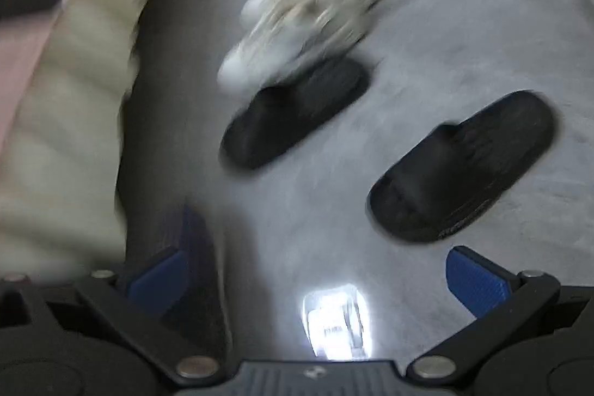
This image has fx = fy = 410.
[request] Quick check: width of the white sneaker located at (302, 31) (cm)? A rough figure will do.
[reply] ~12cm
